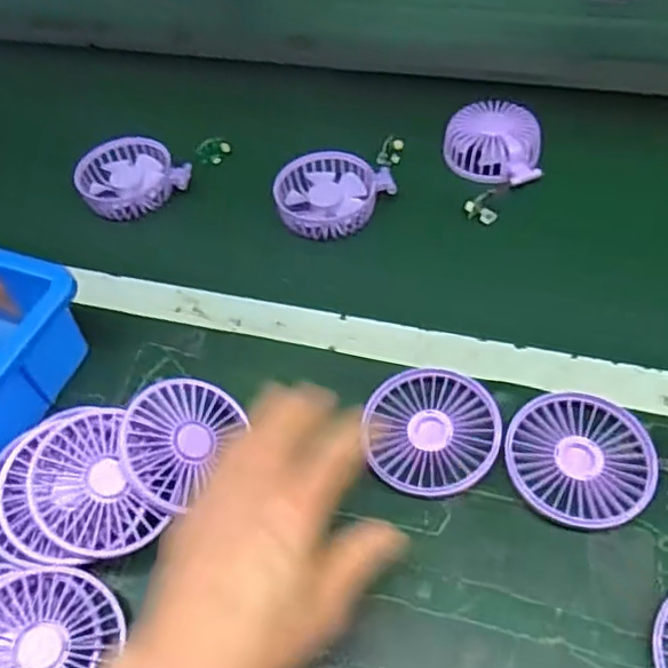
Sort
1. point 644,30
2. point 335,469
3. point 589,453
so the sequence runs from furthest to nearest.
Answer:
1. point 644,30
2. point 589,453
3. point 335,469

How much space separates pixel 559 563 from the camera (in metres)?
0.40

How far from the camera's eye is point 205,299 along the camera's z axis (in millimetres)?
555

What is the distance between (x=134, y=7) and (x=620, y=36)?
0.60m

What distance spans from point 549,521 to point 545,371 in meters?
0.12

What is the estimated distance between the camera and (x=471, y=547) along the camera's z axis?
0.41 m

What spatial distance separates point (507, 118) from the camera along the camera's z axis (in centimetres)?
63.0

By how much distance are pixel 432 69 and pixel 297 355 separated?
459mm

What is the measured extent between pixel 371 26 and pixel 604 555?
689 mm

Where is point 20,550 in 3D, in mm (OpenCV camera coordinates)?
(-186, 129, 409)

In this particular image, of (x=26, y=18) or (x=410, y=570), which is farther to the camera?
(x=26, y=18)

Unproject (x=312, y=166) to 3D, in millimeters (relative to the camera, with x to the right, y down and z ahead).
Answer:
(-19, -154, 632)

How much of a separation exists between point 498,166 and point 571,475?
31.3 centimetres

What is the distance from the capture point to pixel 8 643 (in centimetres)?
37.6

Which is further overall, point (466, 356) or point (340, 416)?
point (466, 356)

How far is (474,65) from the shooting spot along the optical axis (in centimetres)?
79.5

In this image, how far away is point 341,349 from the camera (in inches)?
20.24

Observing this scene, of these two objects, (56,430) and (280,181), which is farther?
(280,181)

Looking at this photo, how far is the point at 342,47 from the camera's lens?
0.83 meters

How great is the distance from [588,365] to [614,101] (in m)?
0.39

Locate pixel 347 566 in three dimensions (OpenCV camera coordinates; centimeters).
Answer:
(0.6, 11.3, 33.4)

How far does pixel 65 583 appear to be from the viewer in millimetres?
395

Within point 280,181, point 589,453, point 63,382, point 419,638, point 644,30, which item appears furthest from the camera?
point 644,30
